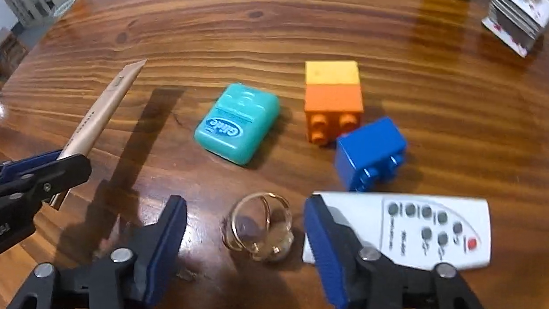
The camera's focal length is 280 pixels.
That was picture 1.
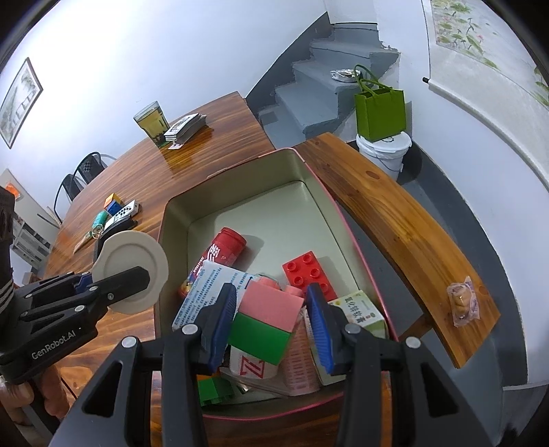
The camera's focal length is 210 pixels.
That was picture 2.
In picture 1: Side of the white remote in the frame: right.
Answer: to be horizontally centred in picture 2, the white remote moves right.
